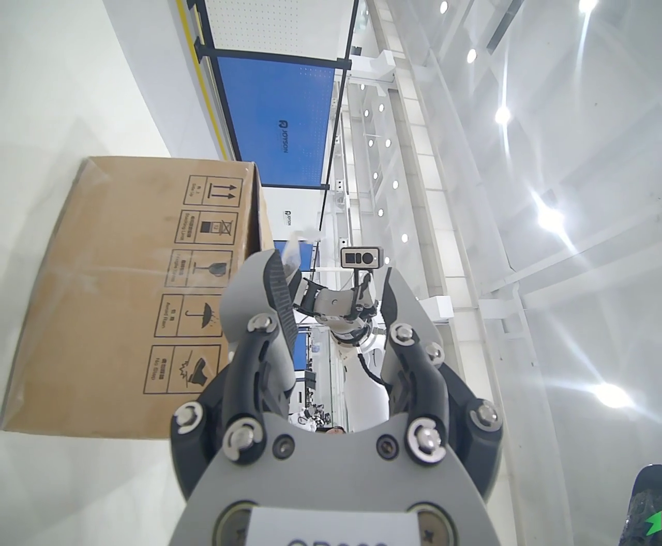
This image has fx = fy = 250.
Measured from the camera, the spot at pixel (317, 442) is 0.06 m away.
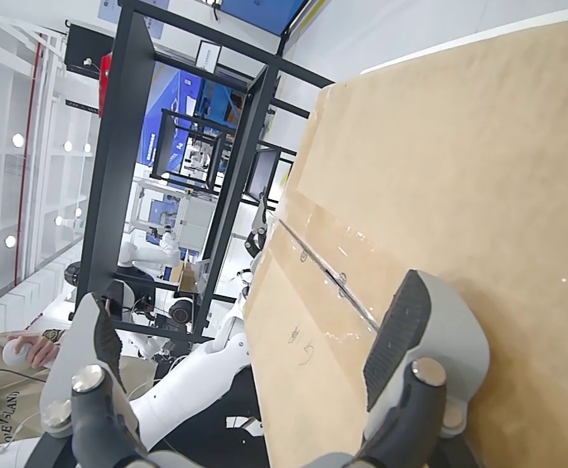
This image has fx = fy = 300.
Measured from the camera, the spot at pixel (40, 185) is 4.68 m away.
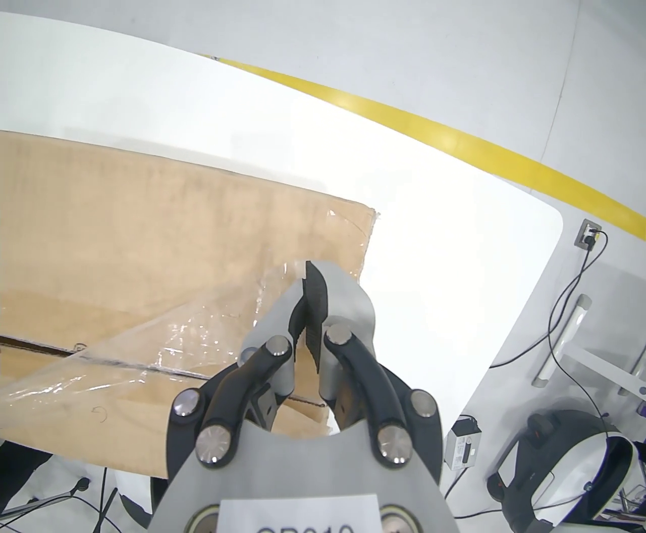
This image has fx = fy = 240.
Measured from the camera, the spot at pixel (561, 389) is 1.18 m away.
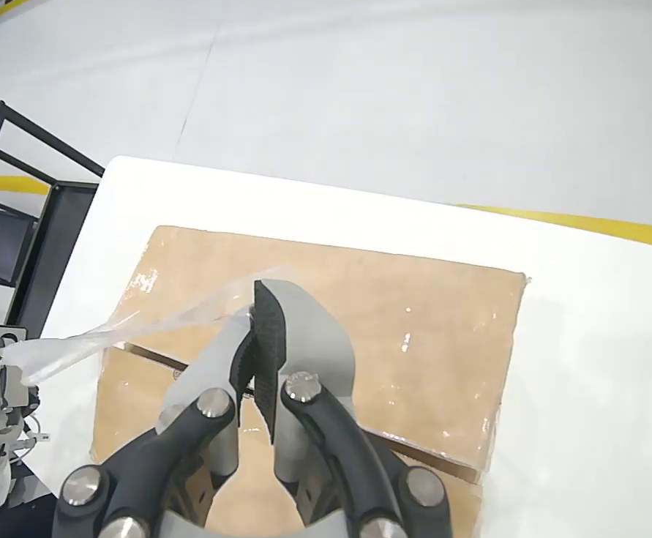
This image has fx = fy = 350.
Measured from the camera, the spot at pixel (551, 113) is 1.04 m away.
